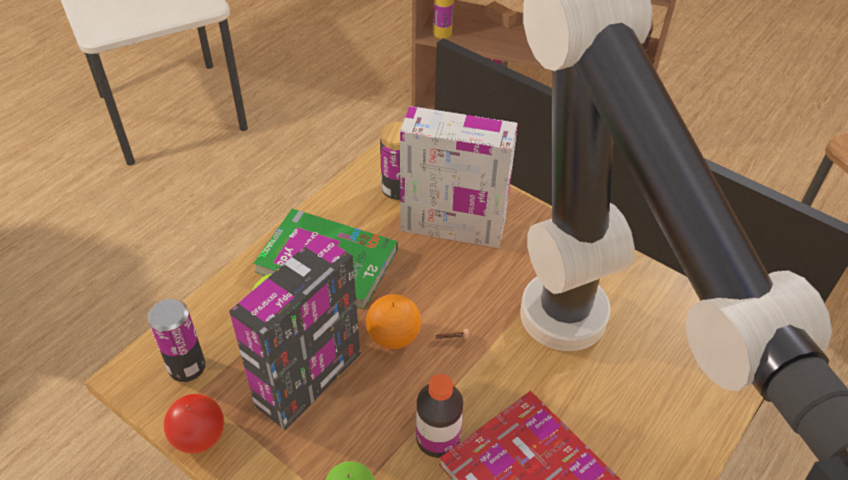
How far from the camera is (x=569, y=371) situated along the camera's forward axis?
1.20m

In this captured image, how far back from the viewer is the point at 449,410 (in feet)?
3.39

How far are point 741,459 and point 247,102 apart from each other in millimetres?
1922

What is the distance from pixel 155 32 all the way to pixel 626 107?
182.9 cm

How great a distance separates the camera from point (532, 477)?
1067 millimetres

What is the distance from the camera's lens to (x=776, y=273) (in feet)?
2.99

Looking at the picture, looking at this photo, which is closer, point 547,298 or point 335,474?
point 335,474

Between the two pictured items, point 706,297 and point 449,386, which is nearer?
point 706,297

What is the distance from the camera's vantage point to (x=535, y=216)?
4.599 ft

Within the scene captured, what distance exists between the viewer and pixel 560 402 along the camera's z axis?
3.820 feet

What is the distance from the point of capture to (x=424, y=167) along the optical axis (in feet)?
4.12

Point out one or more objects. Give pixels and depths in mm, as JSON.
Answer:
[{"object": "can", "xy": [177, 340], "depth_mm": 1099}]

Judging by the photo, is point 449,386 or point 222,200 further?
point 222,200

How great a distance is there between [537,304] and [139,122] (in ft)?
6.54

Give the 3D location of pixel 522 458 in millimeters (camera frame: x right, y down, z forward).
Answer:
(129, 286, 1085)

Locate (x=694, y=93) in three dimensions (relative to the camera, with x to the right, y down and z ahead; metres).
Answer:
(0.963, -0.522, 2.947)

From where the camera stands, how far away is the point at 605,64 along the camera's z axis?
909 mm

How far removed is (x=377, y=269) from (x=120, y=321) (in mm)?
1236
